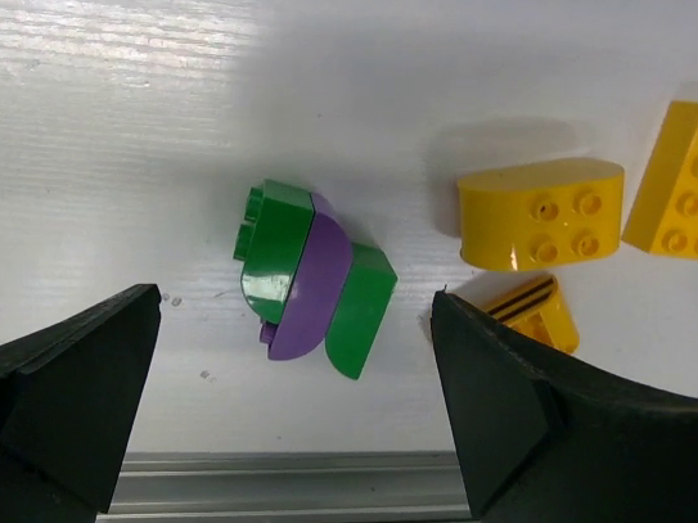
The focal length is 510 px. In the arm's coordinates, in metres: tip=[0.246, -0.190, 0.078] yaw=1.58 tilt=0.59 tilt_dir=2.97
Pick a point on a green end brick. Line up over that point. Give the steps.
Green end brick: pixel (370, 279)
Where the gripper would land: (284, 259)
Offset right in the image ≈ 0.033 m
Offset up in the image ≈ -0.009 m
Image right, in the arm's axes = (cos(yaw), sin(yaw)) = (cos(1.58), sin(1.58)) = (-0.009, 1.000)
Image up, in the arm's axes = (-sin(yaw), cos(yaw)) = (-1.000, -0.009)
Move = offset right · image right + offset up · image up = 0.033 · (-0.009, 1.000) + (-0.009) · (-1.000, -0.009) = (0.009, 0.033) m
New position = tip + move = (0.246, -0.190) + (0.009, 0.033) = (0.255, -0.157) m
Distance to move = √(0.009² + 0.033²) = 0.034 m
Already lined up (within 0.02 m)? 0.034 ≥ 0.02, so no
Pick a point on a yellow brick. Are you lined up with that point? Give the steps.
Yellow brick: pixel (676, 217)
Where the gripper would land: (284, 259)
Offset right in the image ≈ 0.165 m
Offset up in the image ≈ 0.009 m
Image right, in the arm's axes = (cos(yaw), sin(yaw)) = (cos(1.58), sin(1.58)) = (-0.009, 1.000)
Image up, in the arm's axes = (-sin(yaw), cos(yaw)) = (-1.000, -0.009)
Move = offset right · image right + offset up · image up = 0.165 · (-0.009, 1.000) + 0.009 · (-1.000, -0.009) = (-0.010, 0.165) m
New position = tip + move = (0.246, -0.190) + (-0.010, 0.165) = (0.236, -0.025) m
Distance to move = √((-0.010)² + 0.165²) = 0.165 m
Lined up (within 0.02 m)? 0.165 ≥ 0.02, so no
